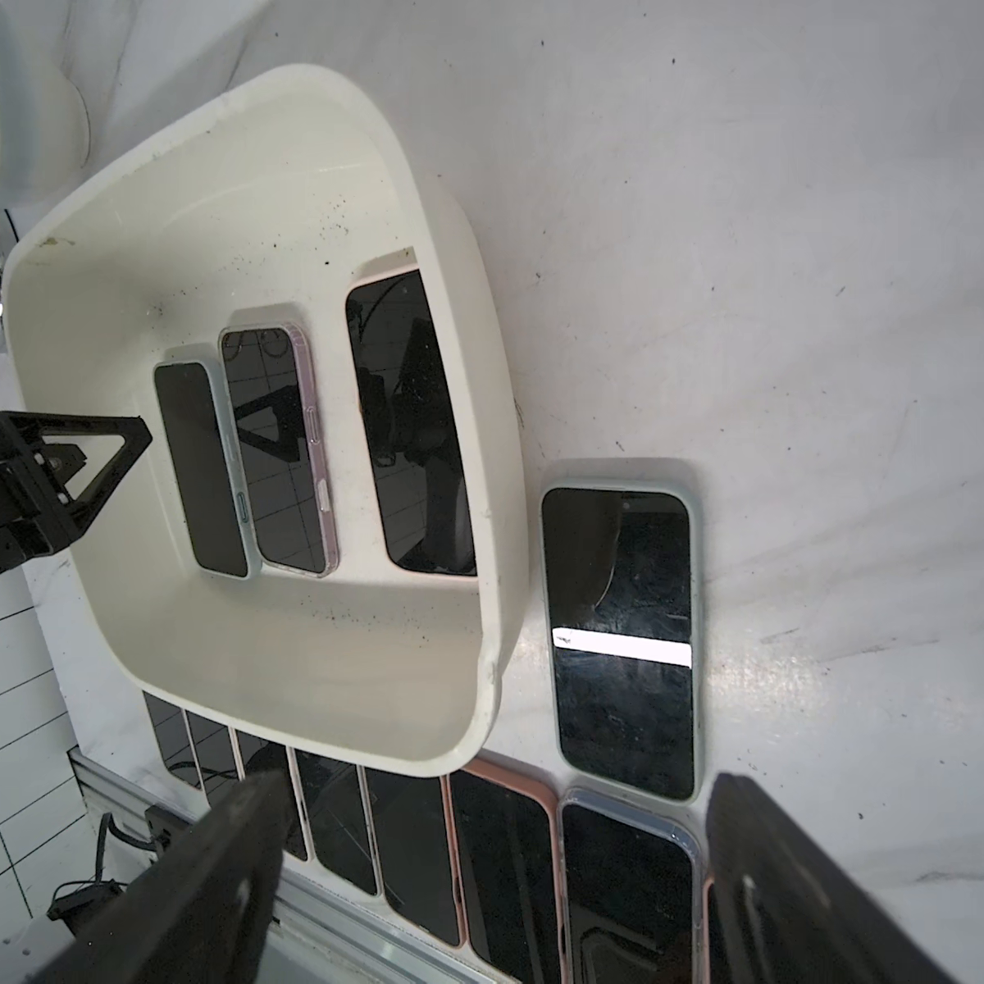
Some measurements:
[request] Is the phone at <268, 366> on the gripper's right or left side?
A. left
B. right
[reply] A
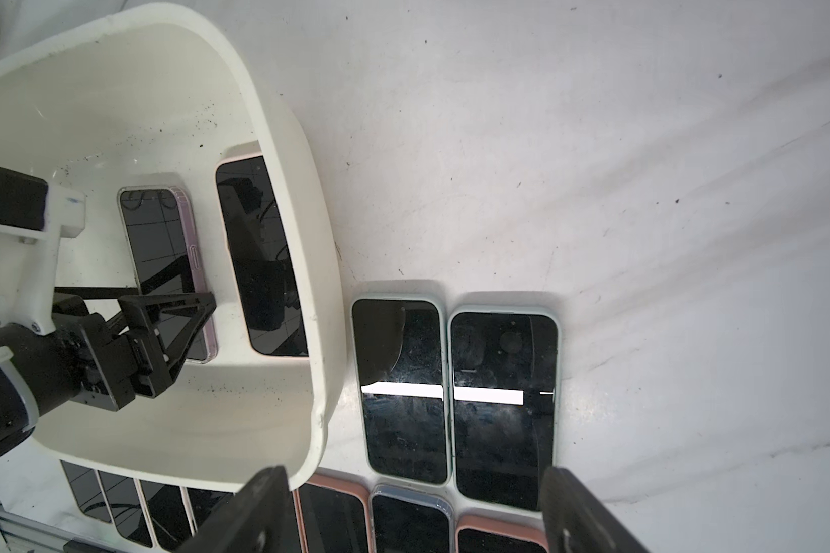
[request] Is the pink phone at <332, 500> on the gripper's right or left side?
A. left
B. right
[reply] A
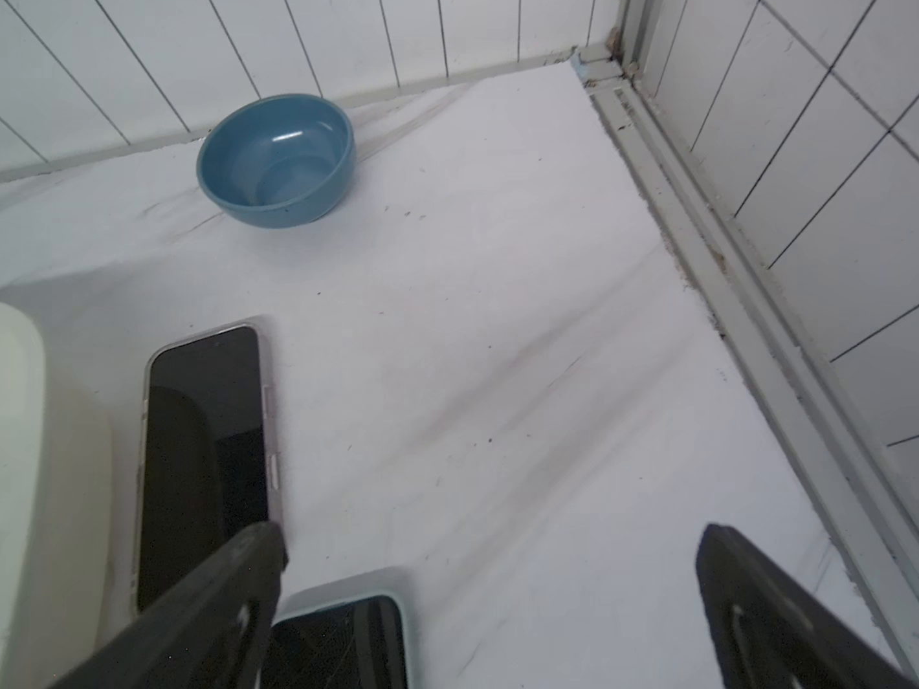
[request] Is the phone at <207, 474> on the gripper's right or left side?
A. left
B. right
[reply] A
